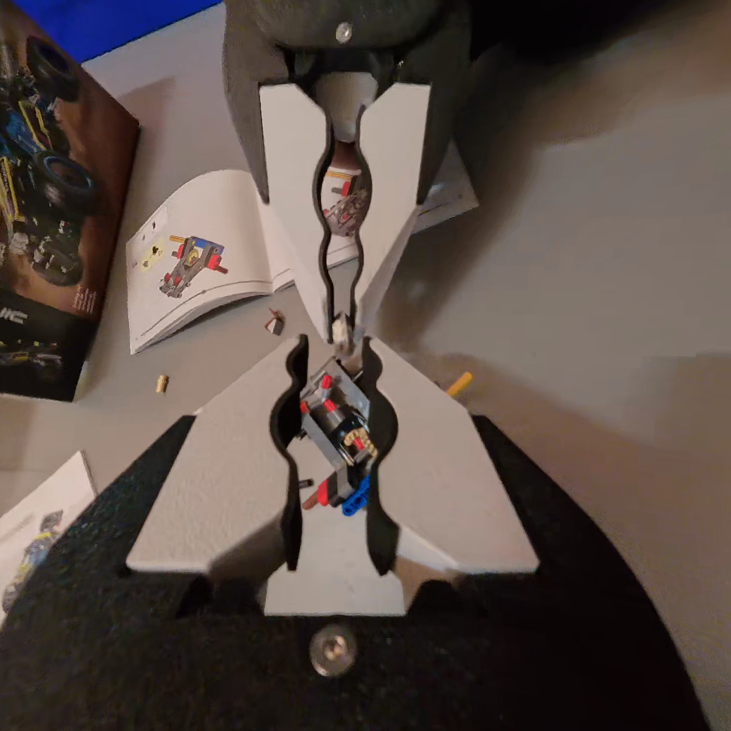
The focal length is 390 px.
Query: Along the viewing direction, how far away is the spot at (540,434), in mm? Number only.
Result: 193
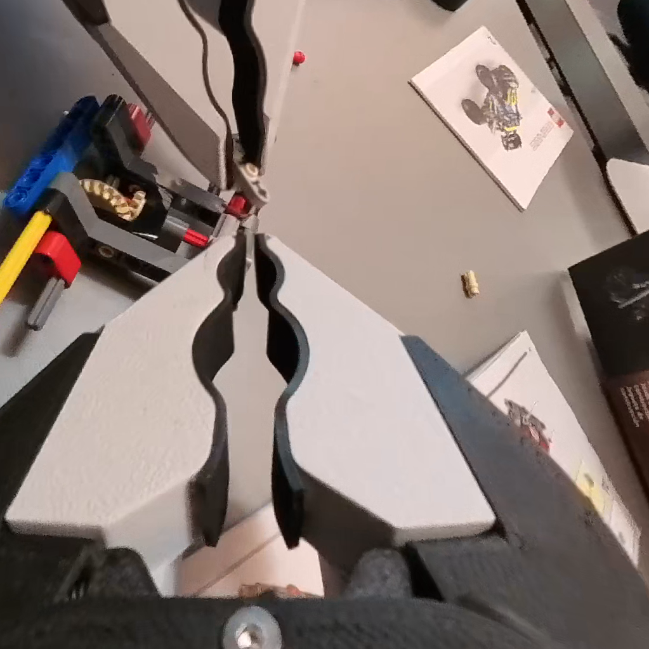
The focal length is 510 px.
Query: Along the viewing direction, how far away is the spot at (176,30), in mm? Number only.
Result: 119
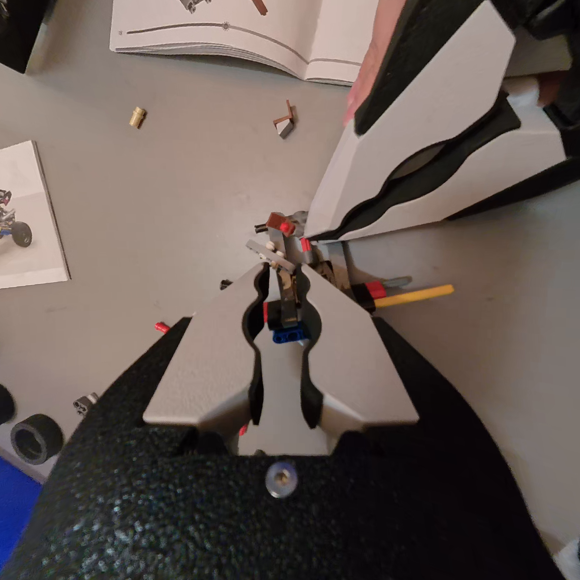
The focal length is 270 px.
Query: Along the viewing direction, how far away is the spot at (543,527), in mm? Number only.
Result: 167
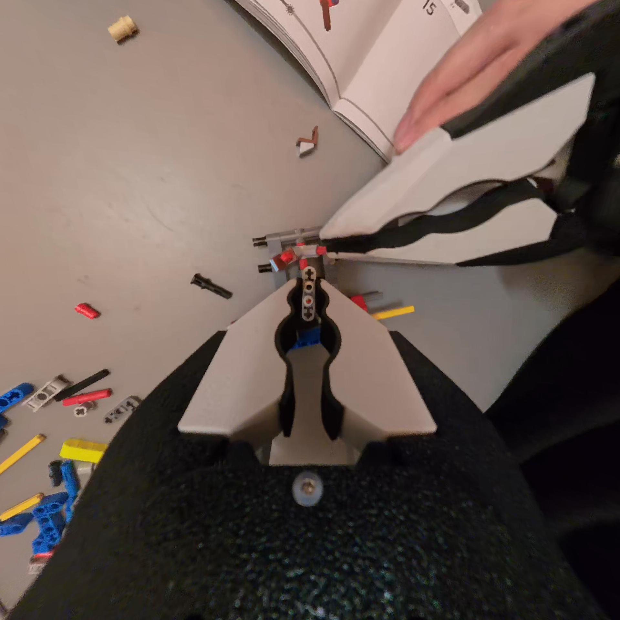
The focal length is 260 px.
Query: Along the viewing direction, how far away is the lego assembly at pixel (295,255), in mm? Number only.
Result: 150
